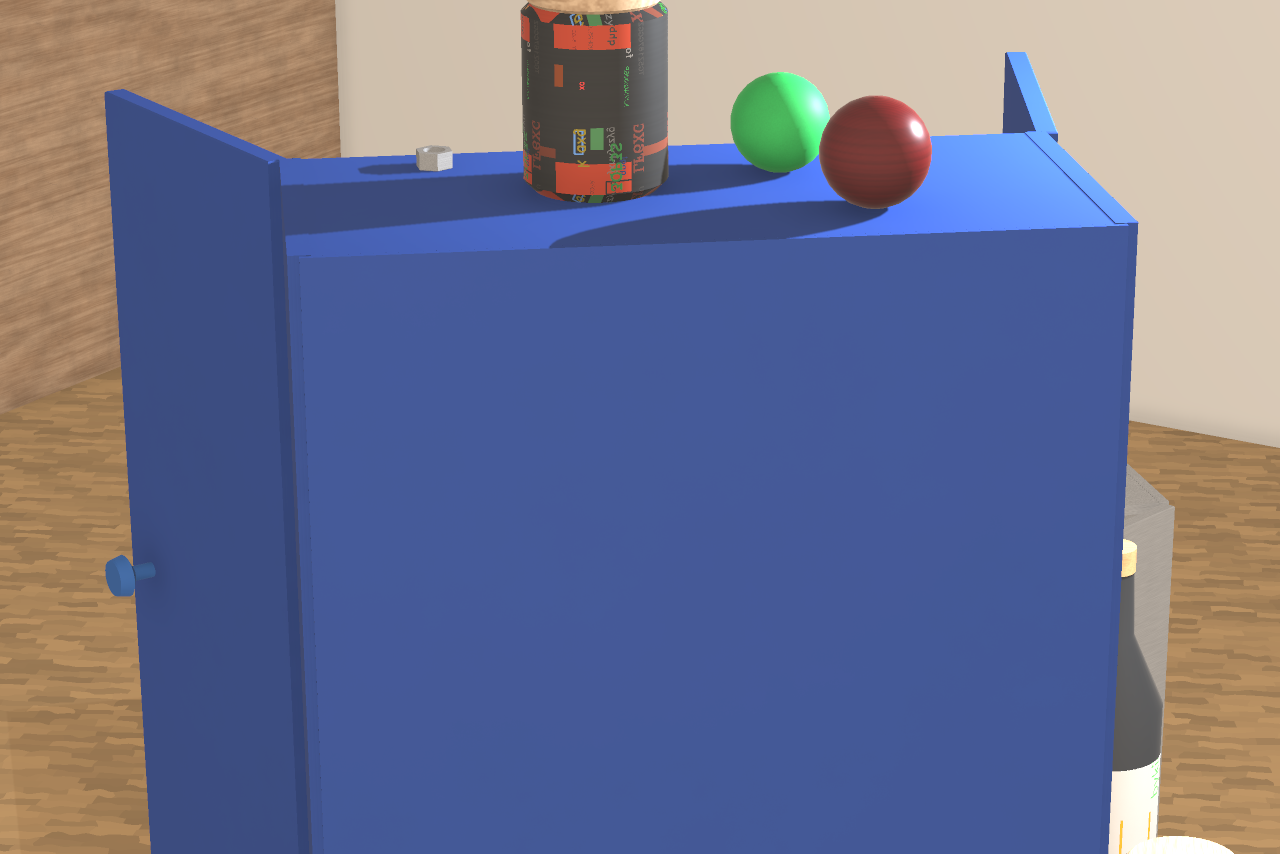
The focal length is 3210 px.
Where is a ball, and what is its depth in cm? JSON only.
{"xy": [875, 152], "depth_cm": 171.7}
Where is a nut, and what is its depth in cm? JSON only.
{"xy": [434, 158], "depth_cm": 183.2}
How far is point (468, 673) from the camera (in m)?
1.76
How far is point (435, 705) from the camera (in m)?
1.76
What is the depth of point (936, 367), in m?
1.73
